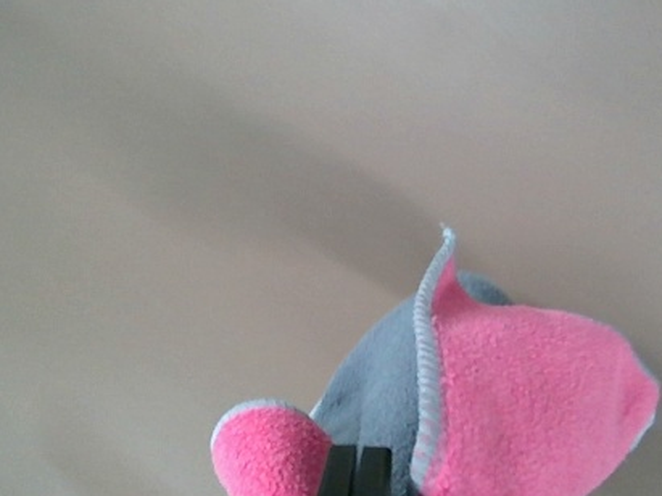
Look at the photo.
measured depth of the point at (49, 152) (inches) ... 23
camera-to-point at (12, 454) distance (inches) ... 27
Euclidean the point at (49, 248)–the point at (364, 66) (inches) ... 13
Euclidean distance the point at (49, 152) to the point at (12, 454) (inches) ... 13
